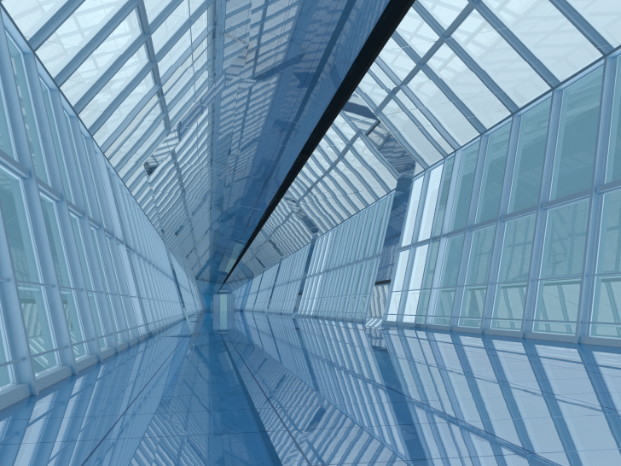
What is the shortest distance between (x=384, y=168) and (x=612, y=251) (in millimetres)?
19050

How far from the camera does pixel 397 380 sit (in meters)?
6.99

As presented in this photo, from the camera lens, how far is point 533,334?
13.1 m

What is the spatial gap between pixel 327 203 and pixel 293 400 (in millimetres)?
20642

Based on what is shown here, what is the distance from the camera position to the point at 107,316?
41.2 ft

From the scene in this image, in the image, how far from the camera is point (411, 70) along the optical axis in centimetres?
999

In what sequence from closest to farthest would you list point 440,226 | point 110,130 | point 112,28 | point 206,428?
point 206,428
point 112,28
point 110,130
point 440,226

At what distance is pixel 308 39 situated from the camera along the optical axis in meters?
8.53

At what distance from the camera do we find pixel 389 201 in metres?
27.8

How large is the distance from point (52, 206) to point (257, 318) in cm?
1942

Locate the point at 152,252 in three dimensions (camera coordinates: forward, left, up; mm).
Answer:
(19149, 4050, -446)

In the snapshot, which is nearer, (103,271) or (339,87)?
(339,87)

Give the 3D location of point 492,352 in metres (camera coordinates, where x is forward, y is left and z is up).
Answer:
(10.21, -2.36, -1.46)

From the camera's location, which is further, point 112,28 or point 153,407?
point 112,28

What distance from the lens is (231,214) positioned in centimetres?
2684

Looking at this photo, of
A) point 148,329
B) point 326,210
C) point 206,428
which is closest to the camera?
point 206,428

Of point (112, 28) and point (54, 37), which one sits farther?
point (54, 37)

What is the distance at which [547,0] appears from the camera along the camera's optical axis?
8163 mm

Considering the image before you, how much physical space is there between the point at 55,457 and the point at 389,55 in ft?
21.2

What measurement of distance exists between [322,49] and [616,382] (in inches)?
187

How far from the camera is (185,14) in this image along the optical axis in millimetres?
8296

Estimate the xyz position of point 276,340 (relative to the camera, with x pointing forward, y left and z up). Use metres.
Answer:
(15.04, 0.66, -1.99)

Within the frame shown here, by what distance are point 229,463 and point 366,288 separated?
4465 cm
